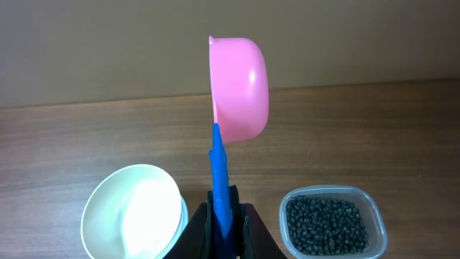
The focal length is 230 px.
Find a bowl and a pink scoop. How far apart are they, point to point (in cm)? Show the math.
Bowl: at (350, 193), depth ≈ 40.7 cm
Pink scoop: at (231, 86), depth ≈ 11.6 cm
Gap in the image plane ≈ 25.3 cm
Depth gap = 40.7 - 11.6 = 29.1 cm
Distance = √(gap in the image plane² + depth gap²) = √(25.3² + 29.1²) = 38.6 cm
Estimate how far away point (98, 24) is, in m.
0.455
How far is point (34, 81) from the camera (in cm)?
58.7
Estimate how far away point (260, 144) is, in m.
0.544
